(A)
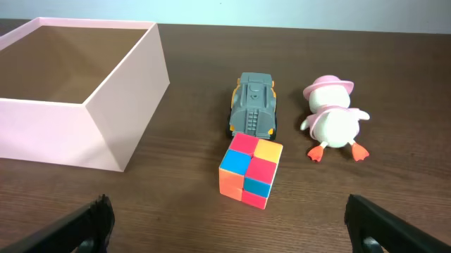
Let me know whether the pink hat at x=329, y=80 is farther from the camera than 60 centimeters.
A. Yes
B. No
B.

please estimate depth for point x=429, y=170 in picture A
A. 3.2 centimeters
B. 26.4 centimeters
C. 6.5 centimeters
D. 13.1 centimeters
B.

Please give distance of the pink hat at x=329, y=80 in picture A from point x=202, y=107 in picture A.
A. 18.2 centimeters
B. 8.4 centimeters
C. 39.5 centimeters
A.

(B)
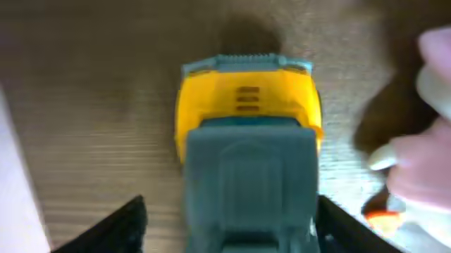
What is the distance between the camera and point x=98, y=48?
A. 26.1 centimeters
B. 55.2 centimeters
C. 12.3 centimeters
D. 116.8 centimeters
C.

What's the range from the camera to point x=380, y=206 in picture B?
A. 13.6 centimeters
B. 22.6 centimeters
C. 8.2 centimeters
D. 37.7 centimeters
A.

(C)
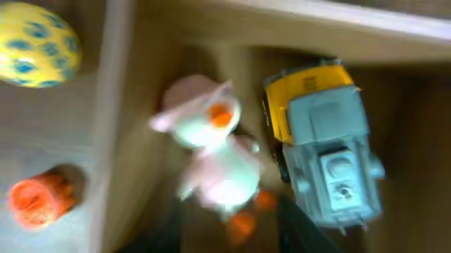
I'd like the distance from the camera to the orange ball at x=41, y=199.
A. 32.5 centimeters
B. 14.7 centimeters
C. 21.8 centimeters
C.

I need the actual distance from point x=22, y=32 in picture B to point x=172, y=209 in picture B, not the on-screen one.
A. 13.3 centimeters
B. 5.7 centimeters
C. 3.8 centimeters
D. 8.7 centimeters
A.

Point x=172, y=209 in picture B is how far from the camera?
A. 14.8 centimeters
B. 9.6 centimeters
A.

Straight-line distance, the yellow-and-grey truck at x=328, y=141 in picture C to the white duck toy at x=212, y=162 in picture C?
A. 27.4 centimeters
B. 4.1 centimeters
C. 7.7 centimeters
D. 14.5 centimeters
C.

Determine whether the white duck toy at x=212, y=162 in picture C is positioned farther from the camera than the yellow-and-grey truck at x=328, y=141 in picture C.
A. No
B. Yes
B.

